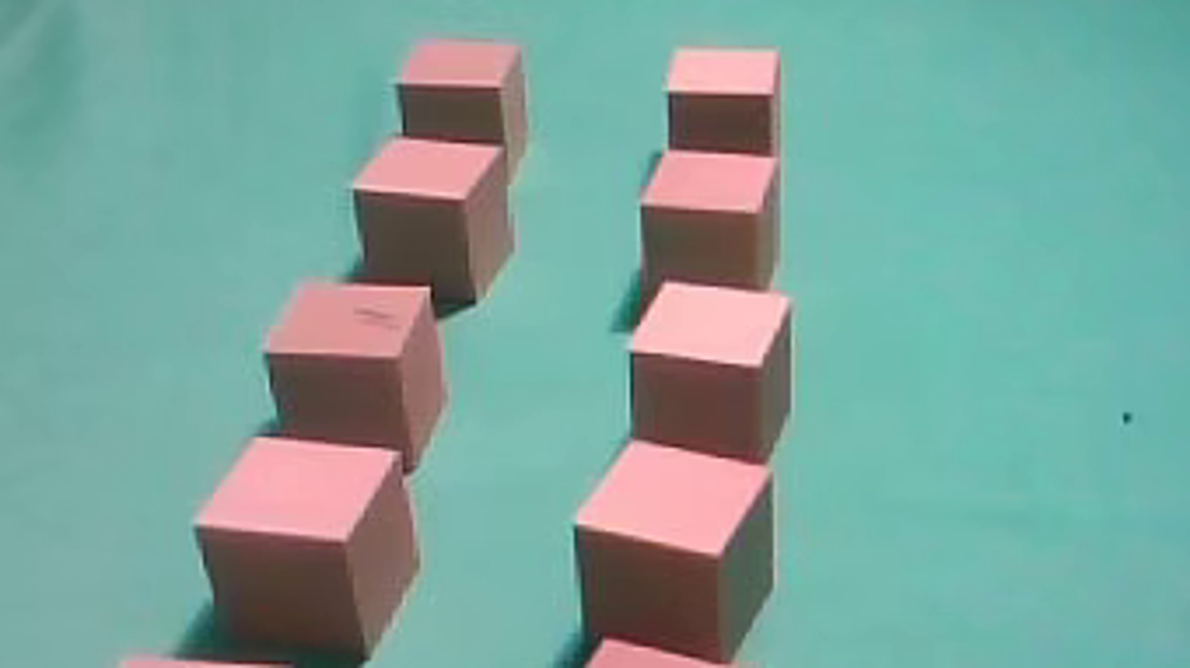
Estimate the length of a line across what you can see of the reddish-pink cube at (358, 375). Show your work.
Actual span ≈ 3.9 cm
Endpoints: (269, 369), (443, 381)
Span in the image = √((443 − 269)² + (381 − 369)²) = 174 px
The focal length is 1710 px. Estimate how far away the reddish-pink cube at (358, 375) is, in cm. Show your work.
Distance from the camera = focal length × actual span / span in the image = 1710 × 3.9 / 174 = 38.3 cm
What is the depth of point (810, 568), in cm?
34.7
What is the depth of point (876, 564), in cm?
34.6
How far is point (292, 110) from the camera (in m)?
0.52
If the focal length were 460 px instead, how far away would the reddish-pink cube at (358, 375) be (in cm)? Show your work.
Distance from the camera = focal length × actual span / span in the image = 460 × 3.9 / 174 = 10.3 cm
